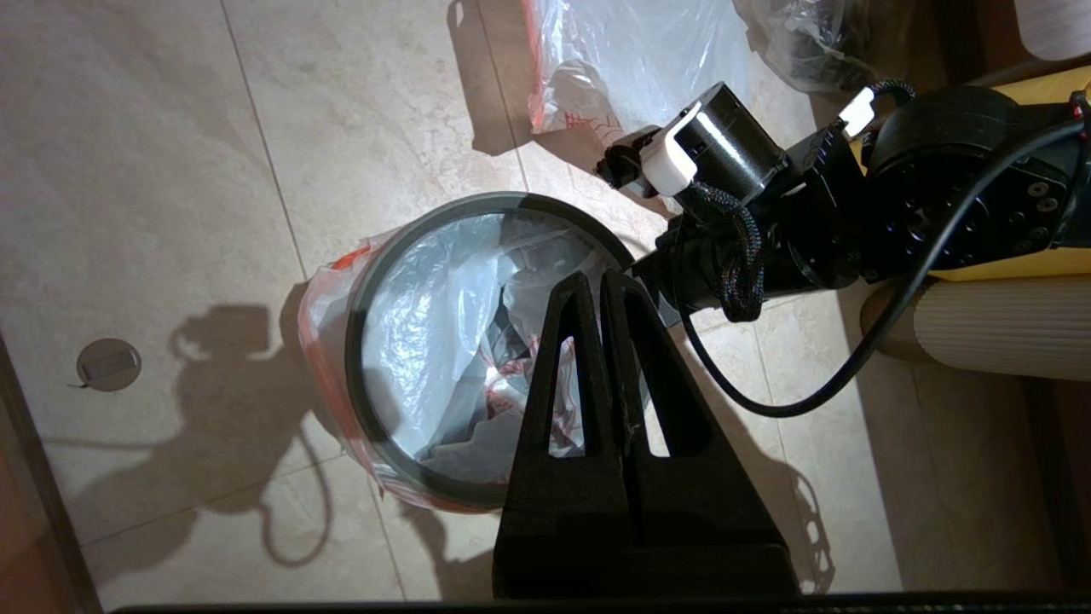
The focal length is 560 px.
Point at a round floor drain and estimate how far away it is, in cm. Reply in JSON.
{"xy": [107, 363], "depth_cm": 62.7}
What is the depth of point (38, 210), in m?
0.614
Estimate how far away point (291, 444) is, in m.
0.679
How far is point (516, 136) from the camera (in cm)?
76.7
